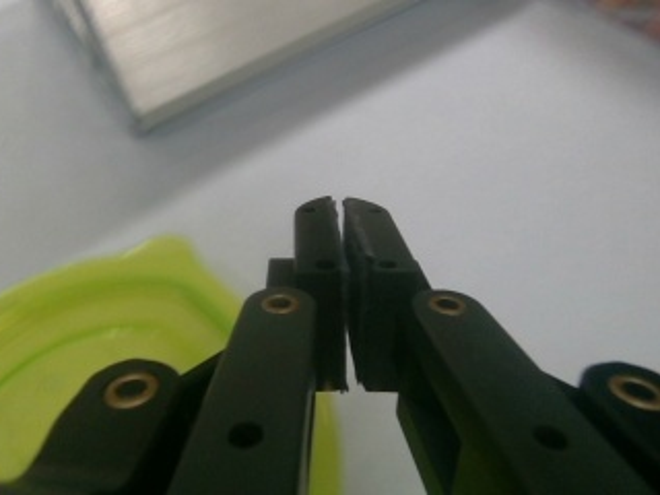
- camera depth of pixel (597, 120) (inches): 9
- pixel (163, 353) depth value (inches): 6
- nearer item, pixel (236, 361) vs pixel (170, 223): pixel (236, 361)
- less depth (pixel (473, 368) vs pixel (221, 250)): pixel (473, 368)
